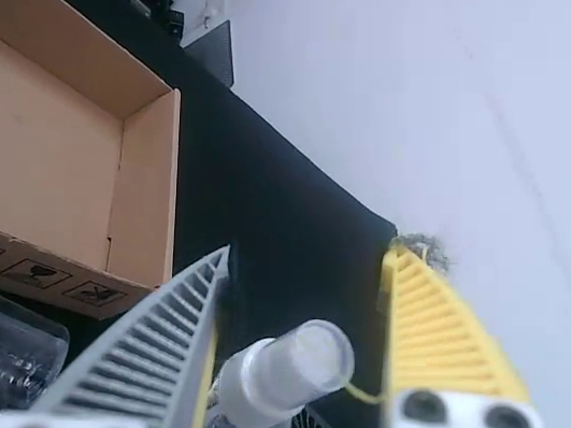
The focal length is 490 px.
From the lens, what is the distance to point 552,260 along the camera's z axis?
0.683 meters

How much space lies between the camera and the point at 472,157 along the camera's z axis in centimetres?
78.7

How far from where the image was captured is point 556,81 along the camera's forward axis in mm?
707

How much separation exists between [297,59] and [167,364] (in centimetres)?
116.6

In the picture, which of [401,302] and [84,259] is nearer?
[401,302]

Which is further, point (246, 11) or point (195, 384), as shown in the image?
point (246, 11)

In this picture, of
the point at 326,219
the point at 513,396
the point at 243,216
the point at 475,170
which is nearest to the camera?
the point at 513,396

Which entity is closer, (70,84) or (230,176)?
(70,84)

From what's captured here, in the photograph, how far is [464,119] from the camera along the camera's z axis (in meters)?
0.809

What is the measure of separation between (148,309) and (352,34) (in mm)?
1045

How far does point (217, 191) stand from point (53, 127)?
16.2cm

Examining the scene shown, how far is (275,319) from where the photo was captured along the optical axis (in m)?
0.445

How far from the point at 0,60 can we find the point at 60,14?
0.160 ft

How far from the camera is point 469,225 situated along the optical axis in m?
0.771

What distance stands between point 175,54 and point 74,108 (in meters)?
0.182

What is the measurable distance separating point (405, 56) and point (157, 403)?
936mm

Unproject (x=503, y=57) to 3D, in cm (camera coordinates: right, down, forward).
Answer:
(35.1, -25.2, 77.2)

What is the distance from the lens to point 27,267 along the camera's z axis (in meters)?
0.234

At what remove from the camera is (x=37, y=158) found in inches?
12.20

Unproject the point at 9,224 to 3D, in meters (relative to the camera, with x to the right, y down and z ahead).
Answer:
(-0.154, 0.005, 0.276)

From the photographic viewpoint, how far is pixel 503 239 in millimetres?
732

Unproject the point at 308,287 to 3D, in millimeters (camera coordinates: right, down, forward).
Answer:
(24, 77, 517)

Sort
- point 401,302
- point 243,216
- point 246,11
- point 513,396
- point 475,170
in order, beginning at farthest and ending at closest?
point 246,11, point 475,170, point 243,216, point 401,302, point 513,396
